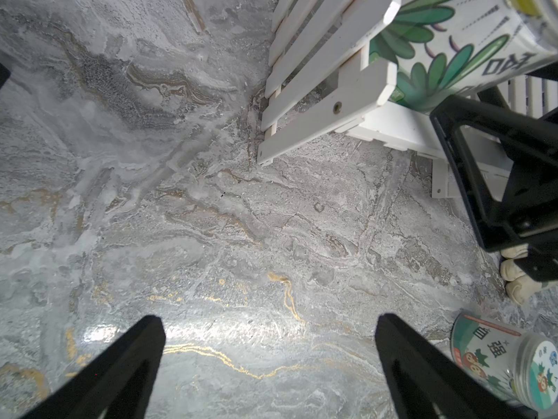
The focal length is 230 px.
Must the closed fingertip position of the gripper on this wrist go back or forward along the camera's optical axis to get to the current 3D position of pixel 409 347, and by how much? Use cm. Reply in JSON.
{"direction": "back", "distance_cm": 1.8}

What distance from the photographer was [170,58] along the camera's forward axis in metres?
0.219

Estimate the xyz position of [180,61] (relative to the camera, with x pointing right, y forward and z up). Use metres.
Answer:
(-0.099, 0.222, 0.137)

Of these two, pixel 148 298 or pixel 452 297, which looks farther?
pixel 452 297

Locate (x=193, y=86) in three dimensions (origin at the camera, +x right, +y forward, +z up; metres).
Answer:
(-0.087, 0.228, 0.116)

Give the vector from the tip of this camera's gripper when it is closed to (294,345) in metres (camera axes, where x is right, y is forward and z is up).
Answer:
(0.020, 0.173, -0.096)

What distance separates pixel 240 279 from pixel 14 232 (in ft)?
0.611

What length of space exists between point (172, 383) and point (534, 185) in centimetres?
29.5

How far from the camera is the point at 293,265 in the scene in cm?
27.1

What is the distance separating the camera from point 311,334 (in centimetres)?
28.0

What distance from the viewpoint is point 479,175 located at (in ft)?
0.454

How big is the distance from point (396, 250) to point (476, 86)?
24.4 centimetres

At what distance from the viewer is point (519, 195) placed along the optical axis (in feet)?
0.417

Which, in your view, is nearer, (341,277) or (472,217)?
(472,217)

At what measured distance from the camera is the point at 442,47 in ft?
0.379

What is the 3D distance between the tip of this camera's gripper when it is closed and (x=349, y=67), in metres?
0.132

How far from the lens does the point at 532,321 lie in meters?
0.471

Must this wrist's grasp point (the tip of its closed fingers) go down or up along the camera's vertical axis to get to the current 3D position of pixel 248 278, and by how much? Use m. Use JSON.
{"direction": "down", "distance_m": 0.022}

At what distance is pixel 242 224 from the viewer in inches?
9.74

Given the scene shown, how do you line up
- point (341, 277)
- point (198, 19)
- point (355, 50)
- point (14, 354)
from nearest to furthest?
1. point (355, 50)
2. point (14, 354)
3. point (198, 19)
4. point (341, 277)

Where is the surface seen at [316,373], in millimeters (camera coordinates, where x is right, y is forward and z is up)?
(42, 282, -177)

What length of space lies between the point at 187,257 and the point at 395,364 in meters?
0.188

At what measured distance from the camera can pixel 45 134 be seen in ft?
0.592

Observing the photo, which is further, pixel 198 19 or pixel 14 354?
pixel 198 19

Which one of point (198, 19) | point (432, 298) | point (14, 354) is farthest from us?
point (432, 298)

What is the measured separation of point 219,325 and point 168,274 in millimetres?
69

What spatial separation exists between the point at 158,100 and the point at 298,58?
0.443 feet
